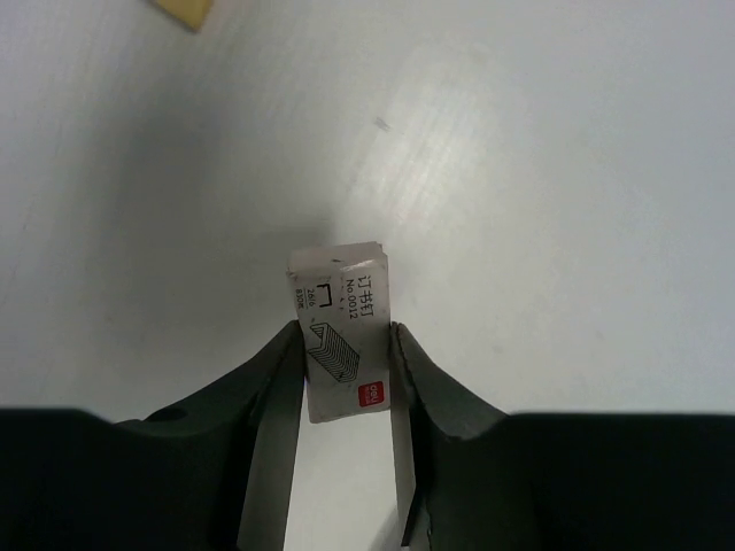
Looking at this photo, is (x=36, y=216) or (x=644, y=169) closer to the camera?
(x=36, y=216)

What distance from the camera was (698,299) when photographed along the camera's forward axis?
23.4 cm

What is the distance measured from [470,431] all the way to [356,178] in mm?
145

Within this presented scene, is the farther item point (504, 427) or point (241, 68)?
point (241, 68)

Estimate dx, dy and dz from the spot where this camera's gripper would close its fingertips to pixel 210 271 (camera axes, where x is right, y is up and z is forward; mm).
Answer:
(-63, 21, 48)

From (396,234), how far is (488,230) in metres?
0.04

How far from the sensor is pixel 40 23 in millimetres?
164

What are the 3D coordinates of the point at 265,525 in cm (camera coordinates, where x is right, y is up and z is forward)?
(-2.2, -5.3, 9.7)

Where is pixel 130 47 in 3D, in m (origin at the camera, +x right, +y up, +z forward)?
(-0.090, 0.089, 0.169)

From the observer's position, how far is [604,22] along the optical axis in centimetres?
18.9

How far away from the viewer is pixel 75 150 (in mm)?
177

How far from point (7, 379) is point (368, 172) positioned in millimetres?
185

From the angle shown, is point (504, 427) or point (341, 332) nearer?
point (504, 427)

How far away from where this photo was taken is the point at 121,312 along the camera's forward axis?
0.20m

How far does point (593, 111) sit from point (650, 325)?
0.12 meters

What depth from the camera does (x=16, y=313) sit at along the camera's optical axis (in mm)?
192

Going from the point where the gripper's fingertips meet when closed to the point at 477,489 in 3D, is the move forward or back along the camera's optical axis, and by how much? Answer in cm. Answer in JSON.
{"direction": "back", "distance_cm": 9.6}

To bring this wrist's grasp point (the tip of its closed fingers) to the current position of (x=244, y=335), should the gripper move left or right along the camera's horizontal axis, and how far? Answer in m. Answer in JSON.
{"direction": "left", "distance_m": 0.051}

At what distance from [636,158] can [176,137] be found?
0.671 ft

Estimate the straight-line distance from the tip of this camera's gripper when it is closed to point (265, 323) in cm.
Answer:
7.1

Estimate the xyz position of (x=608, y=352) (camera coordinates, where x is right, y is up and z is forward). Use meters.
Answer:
(0.127, -0.037, 0.237)

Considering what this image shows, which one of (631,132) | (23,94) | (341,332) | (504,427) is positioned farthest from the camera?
(631,132)

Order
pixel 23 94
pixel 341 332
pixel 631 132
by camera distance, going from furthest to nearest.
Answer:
pixel 631 132 > pixel 23 94 > pixel 341 332

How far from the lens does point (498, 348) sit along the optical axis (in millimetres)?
227

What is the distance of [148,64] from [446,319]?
16.6 cm

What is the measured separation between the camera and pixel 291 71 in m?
0.18

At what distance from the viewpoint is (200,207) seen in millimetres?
189
